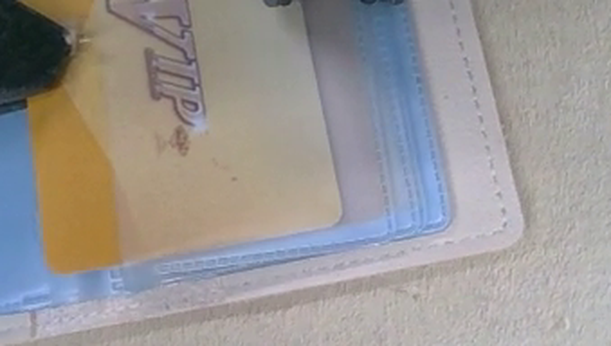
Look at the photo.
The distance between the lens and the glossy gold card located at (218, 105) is 0.149 metres.
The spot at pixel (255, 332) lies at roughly 0.156 metres from the camera.
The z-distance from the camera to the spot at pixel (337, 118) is 0.150 metres.
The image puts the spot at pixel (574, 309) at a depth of 0.140 metres.
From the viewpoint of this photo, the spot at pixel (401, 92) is 0.150 metres away.
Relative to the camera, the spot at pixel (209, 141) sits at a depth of 0.149 metres.
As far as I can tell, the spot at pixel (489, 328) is 0.143 metres from the camera.
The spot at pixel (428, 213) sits 0.148 metres from the camera.
